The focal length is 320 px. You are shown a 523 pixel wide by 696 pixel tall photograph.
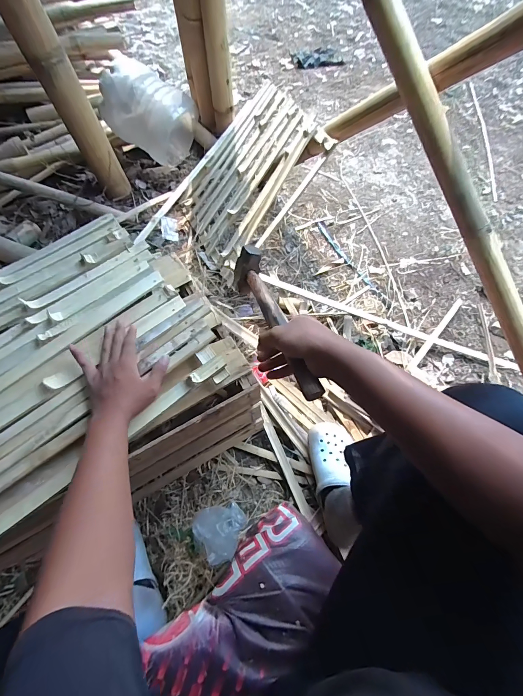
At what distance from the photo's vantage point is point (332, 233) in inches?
46.35

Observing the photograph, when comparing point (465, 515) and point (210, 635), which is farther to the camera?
point (210, 635)

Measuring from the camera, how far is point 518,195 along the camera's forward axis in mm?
1285

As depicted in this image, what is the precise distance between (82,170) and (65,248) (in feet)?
2.163

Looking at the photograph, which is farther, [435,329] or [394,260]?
[394,260]

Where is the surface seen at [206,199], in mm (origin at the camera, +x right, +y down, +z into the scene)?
(-200, -541, 1161)

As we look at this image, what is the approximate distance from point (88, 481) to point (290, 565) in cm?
35.5

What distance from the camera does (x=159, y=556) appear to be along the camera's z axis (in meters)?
0.737

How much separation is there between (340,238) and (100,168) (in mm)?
853

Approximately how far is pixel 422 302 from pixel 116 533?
105.5cm

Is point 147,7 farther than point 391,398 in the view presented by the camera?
Yes

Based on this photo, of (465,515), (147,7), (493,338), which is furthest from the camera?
(147,7)

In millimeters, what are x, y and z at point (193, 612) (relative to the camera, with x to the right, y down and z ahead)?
(-108, 420, 506)

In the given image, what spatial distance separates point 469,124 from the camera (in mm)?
1481

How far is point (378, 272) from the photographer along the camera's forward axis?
1.110 meters

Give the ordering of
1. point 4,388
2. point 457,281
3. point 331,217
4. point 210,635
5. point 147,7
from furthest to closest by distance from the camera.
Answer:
point 147,7 > point 331,217 > point 457,281 > point 4,388 > point 210,635

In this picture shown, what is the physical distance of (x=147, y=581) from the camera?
658 mm

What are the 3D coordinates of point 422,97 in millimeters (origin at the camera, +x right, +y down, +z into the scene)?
(272, -425, 541)

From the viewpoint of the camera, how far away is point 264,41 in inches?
68.76

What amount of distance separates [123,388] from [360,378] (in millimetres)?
359

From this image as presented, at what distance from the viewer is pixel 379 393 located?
1.143 ft

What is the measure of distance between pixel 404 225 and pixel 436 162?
69.5cm

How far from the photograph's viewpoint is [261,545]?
0.560 meters
